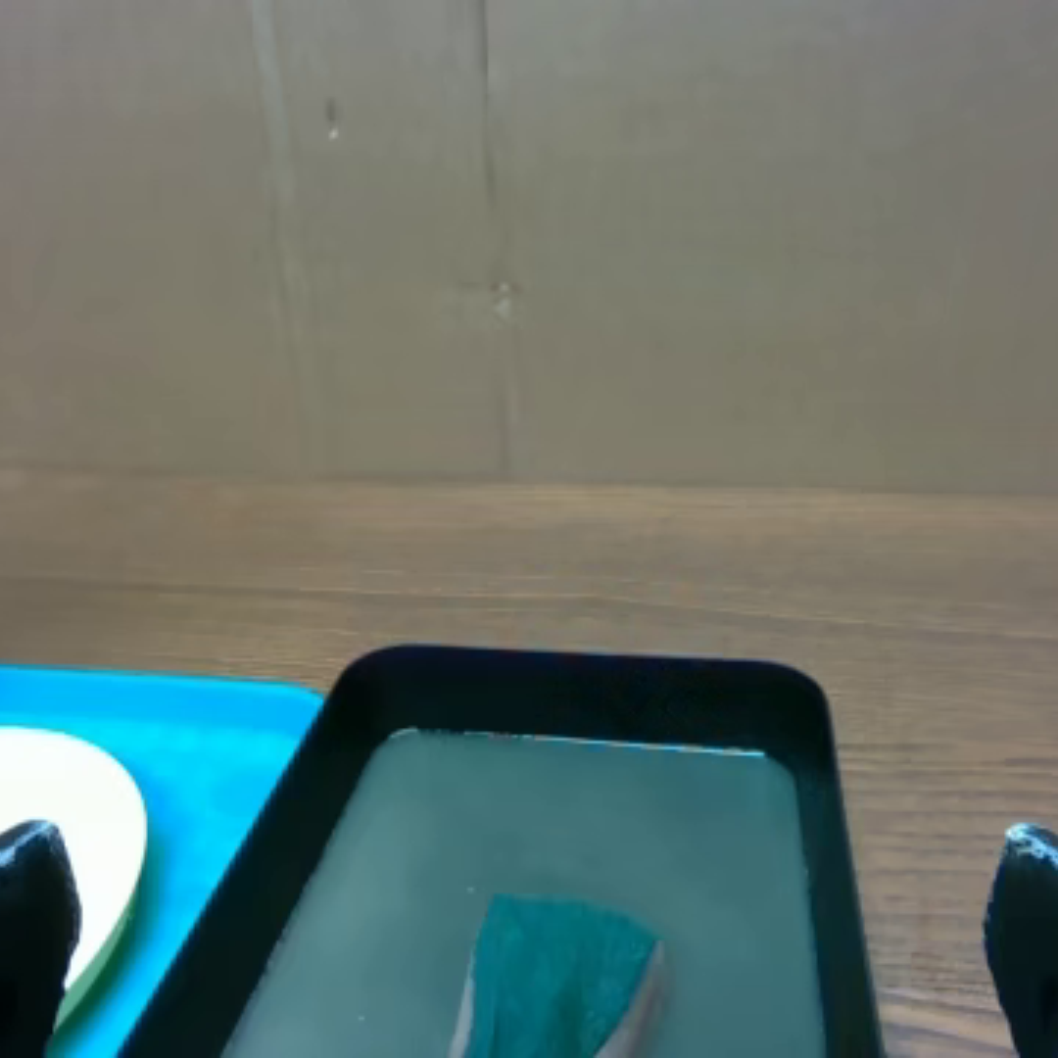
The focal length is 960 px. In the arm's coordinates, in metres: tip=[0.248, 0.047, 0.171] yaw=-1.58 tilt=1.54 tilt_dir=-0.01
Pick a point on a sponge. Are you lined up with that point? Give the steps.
Sponge: pixel (559, 965)
Spot straight below the gripper: below the picture
Offset right in the picture: about 0.000 m
Offset up in the picture: about 0.113 m
Picture right, in the arm's axes = (cos(yaw), sin(yaw)) = (cos(-1.58), sin(-1.58)) = (-0.009, -1.000)
Picture up, in the arm's axes = (-sin(yaw), cos(yaw)) = (1.000, -0.009)
Move = offset right * picture right + offset up * picture up = 0.000 * (-0.009, -1.000) + 0.113 * (1.000, -0.009) = (0.113, -0.001) m
Goal = tip + move = (0.248, 0.047) + (0.113, -0.001) = (0.361, 0.046) m
Distance to move = sqrt(0.113^2 + (-0.001)^2) = 0.113 m
Lined up (within 0.02 m)? 0.113 >= 0.02, so no
